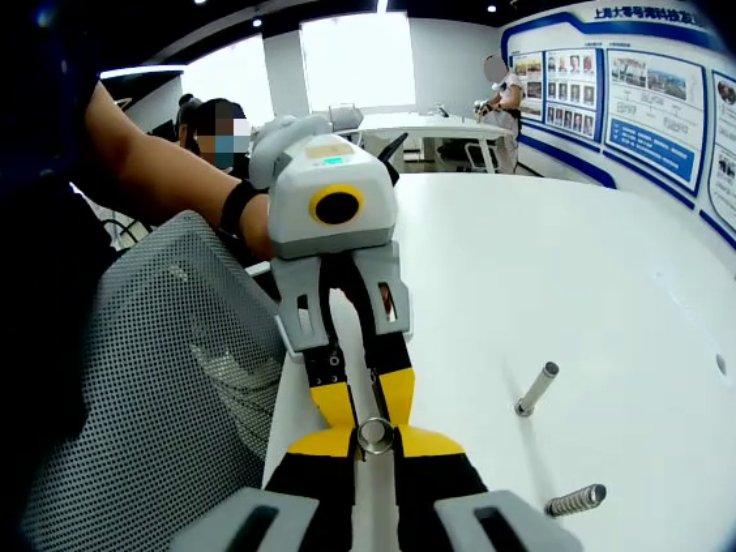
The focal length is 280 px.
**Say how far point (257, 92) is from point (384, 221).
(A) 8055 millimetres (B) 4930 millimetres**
(B)

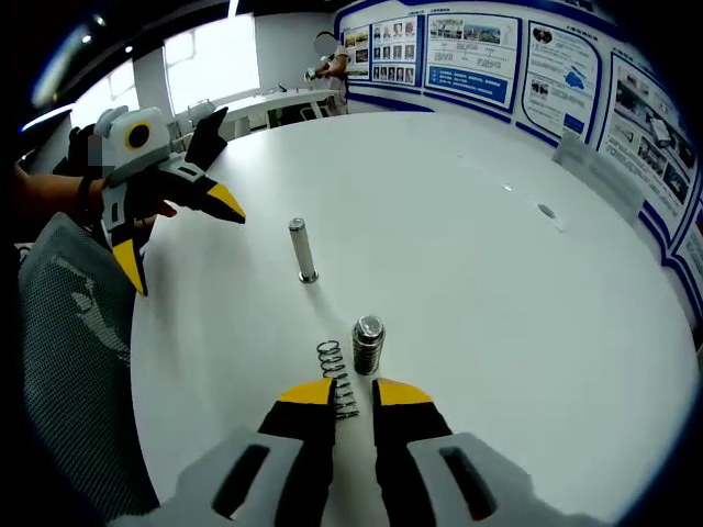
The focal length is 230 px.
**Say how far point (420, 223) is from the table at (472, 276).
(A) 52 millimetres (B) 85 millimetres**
(B)

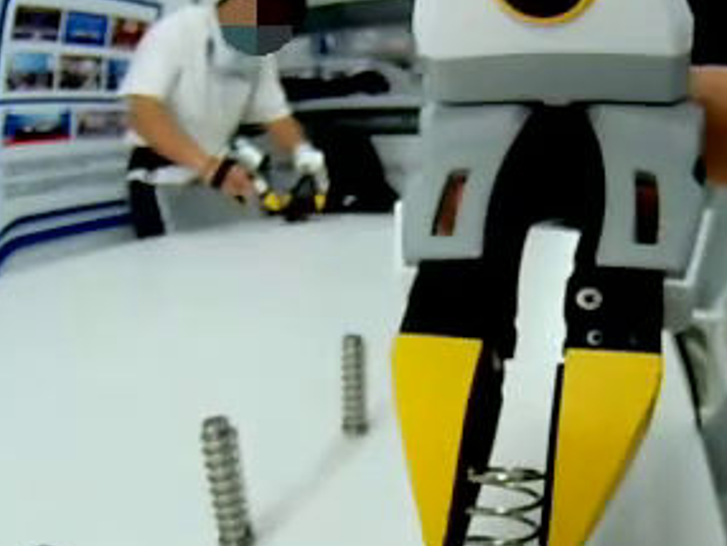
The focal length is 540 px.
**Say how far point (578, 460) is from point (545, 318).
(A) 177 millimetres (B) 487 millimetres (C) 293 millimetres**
(B)

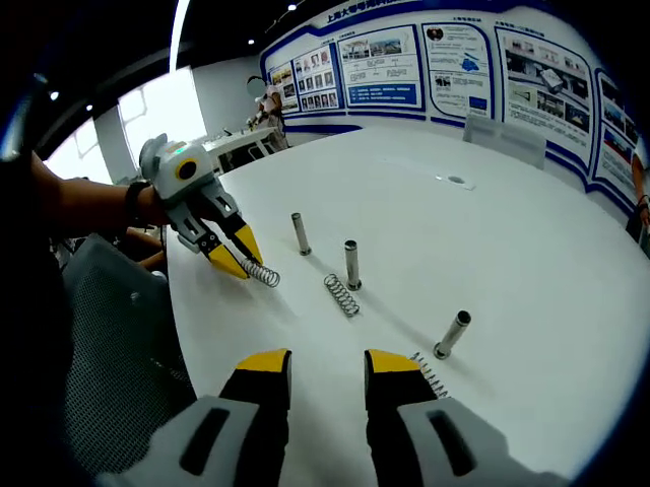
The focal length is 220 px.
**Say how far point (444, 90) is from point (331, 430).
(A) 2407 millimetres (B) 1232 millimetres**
(A)

